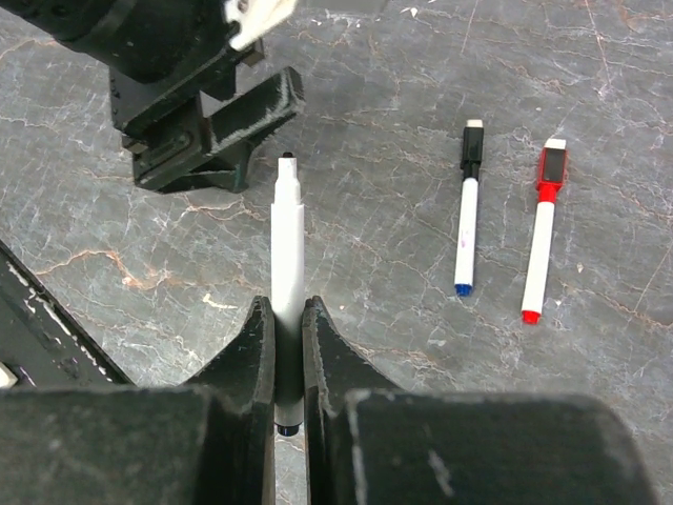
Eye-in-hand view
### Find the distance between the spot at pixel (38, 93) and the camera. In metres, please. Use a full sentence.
The spot at pixel (38, 93) lies at roughly 0.371 m from the camera.

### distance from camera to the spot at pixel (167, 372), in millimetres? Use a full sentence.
Along the camera's viewing axis, the spot at pixel (167, 372) is 272 mm out.

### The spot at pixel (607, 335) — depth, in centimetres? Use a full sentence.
The camera is separated from the spot at pixel (607, 335) by 25.2 cm.

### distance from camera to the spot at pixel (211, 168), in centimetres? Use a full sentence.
The camera is separated from the spot at pixel (211, 168) by 25.7 cm.

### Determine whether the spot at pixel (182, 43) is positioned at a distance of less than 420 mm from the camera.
yes

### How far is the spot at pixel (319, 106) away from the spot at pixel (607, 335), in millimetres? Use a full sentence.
As the crow flies, the spot at pixel (319, 106) to the spot at pixel (607, 335) is 228 mm.

